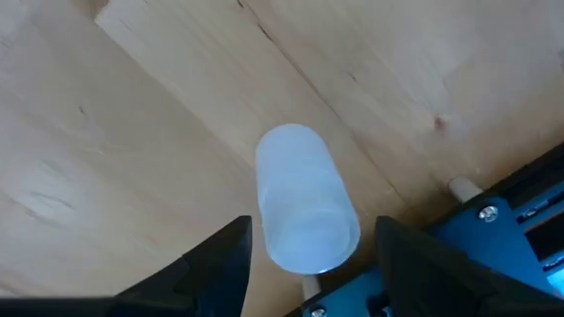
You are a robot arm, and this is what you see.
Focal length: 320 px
1. Work out where to send the fingers, relative to themselves, to reach the blue mount near (522, 244).
Right 0.114 m, down 0.037 m, forward 0.048 m.
2. My fingers vs the whitish medicine bottle near (301, 186): how far apart, left to right?
Left 0.005 m.
3. Work out how far the whitish medicine bottle near (301, 186) is from the camera's viewpoint.
~0.109 m.
